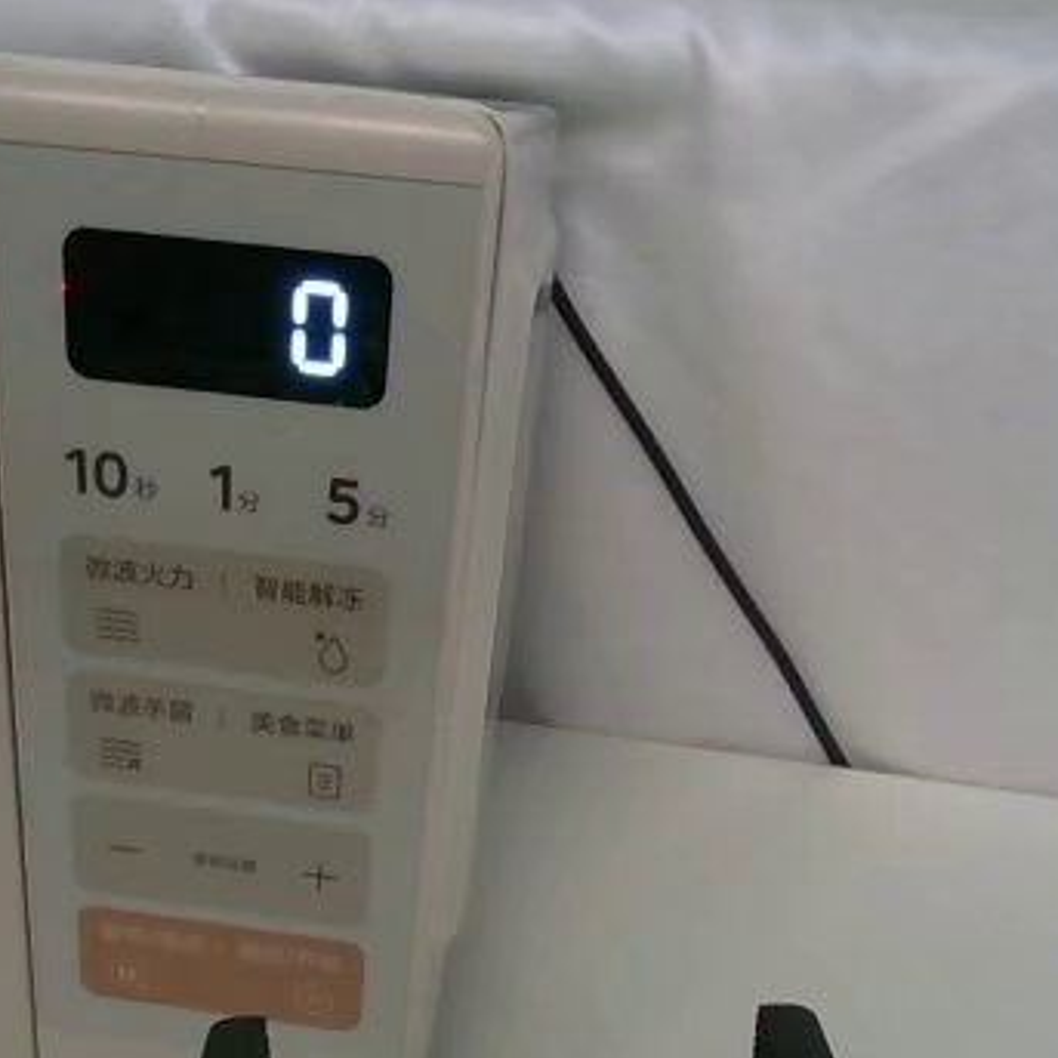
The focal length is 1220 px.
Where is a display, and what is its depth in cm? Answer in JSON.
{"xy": [232, 316], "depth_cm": 19.1}
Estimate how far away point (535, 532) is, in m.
0.511
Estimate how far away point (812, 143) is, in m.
0.426
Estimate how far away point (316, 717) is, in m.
0.219
